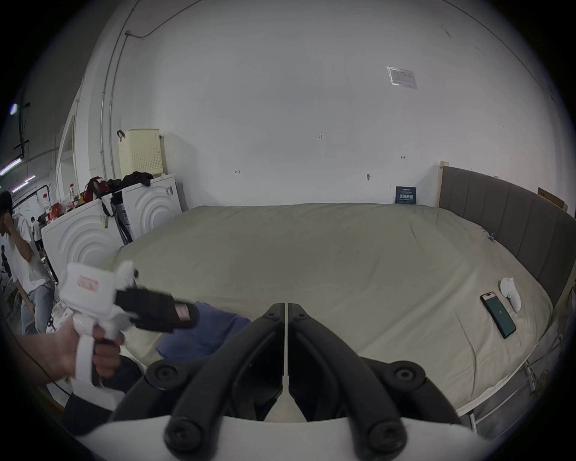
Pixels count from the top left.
(1) Could you estimate how far the spot at (211, 263) is from the camera? In inches, please. No need to be exact. Don't use digits.
Solution: twenty-one inches
(2) Depth reading at the spot at (352, 185)? In inches, please. No need to be exact. Don't use digits.
Solution: forty-four inches
(3) Which one is closer up, the spot at (438, 207) or the spot at (364, 293)?
Solution: the spot at (364, 293)
(4) Estimate the distance that separates the spot at (211, 263) and the spot at (438, 207). In inches, please. No need to be exact. Don't use digits.
Solution: fifty-nine inches
(5) What's the z-distance of the spot at (406, 248) from the camera? In inches, please. No need to be exact. Don't use digits.
Solution: twenty inches
